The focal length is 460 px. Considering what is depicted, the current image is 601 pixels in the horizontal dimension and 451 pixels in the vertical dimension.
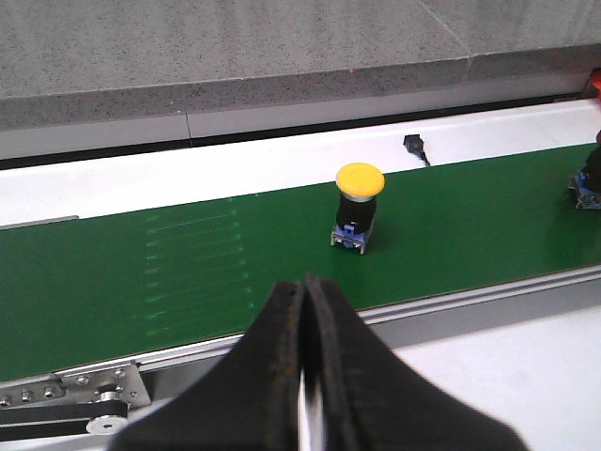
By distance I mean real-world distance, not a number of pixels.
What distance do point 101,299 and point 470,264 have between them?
11.77 inches

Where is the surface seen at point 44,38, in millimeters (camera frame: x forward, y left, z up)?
(619, 342, 221)

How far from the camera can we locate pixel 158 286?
37.0cm

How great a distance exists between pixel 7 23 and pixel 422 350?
2.262 feet

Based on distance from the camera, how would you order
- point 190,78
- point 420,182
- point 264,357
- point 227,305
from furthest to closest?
point 190,78, point 420,182, point 227,305, point 264,357

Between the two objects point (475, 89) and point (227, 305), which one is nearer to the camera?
point (227, 305)

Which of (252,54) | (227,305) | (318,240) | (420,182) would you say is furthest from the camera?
(252,54)

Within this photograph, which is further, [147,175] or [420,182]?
[147,175]

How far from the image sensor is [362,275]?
1.240ft

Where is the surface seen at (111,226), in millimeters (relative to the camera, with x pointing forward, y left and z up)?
(416, 171, -20)

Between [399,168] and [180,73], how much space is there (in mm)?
294

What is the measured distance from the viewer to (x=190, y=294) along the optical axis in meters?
0.365

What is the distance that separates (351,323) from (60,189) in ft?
1.794

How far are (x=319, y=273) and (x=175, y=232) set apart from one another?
135mm

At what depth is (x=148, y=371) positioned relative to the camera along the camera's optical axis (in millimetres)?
337

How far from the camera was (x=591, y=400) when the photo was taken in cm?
37.4

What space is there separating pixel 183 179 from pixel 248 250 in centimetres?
20.9

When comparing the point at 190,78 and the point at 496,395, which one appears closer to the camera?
the point at 496,395

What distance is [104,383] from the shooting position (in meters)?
0.333

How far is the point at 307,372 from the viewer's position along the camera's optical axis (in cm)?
11.2

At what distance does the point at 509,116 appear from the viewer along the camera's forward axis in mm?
671

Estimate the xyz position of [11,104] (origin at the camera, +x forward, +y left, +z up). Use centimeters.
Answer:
(51.8, 32.3, 11.2)

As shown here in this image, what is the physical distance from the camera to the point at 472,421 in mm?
61
